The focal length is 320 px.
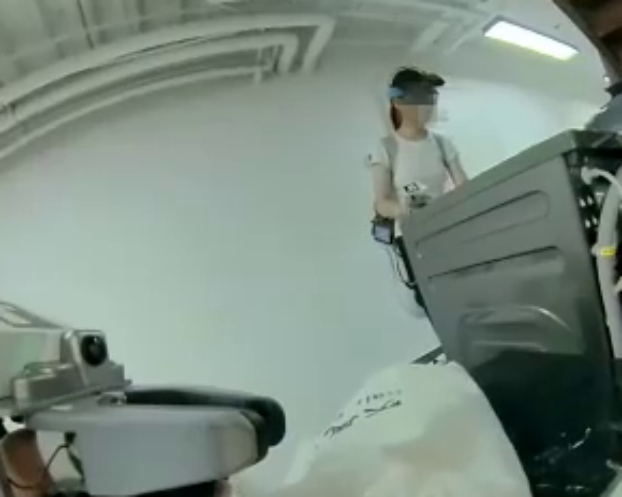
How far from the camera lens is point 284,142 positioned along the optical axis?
7.347 ft

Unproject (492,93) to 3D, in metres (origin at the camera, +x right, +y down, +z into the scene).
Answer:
(1.474, -1.530, 2.697)

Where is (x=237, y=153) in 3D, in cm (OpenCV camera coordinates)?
(-45.8, -57.7, 217.4)

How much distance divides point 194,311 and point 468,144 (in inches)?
91.37

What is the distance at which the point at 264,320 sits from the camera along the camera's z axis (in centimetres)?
198.6

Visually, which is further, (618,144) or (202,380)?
(202,380)

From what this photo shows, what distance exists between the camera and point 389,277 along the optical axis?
84.95 inches

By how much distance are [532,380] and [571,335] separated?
202mm

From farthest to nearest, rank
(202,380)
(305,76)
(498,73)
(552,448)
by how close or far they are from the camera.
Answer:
1. (498,73)
2. (305,76)
3. (202,380)
4. (552,448)

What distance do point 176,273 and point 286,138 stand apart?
40.73 inches

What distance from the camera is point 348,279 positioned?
211.1 cm

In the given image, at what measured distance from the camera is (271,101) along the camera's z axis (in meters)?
2.279

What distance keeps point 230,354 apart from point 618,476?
1.976m

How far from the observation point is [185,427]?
11.6 centimetres

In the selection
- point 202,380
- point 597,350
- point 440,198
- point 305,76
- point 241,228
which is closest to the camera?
point 597,350

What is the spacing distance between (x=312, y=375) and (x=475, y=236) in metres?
1.609

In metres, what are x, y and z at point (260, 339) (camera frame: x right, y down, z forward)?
(-0.311, 0.512, 1.955)

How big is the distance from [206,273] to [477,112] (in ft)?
7.935

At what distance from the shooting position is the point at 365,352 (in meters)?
2.022

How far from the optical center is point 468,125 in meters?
2.567

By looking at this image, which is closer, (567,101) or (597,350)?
(597,350)

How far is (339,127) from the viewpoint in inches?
91.73

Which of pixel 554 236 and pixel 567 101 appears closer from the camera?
pixel 554 236
